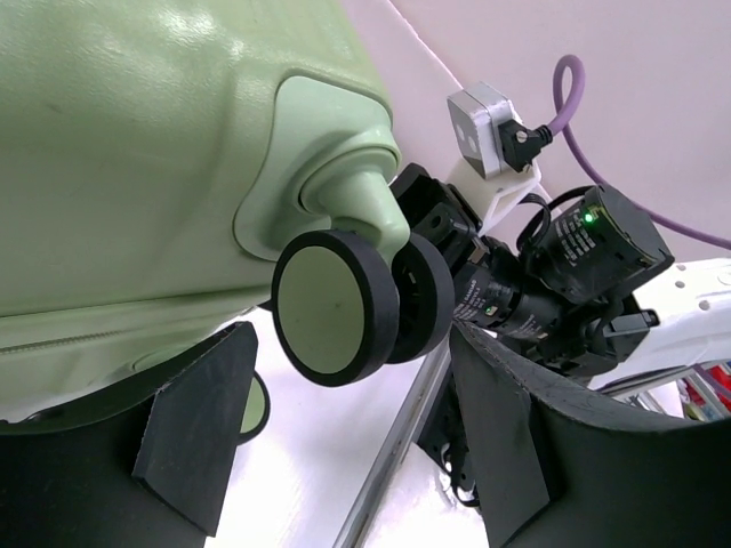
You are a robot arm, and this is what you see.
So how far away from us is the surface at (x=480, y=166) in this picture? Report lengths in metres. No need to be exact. About 0.25 metres.
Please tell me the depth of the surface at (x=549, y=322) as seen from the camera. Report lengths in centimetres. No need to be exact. About 31 centimetres.
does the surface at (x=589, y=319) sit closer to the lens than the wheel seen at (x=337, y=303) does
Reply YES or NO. NO.
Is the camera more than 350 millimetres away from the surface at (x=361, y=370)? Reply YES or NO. NO.
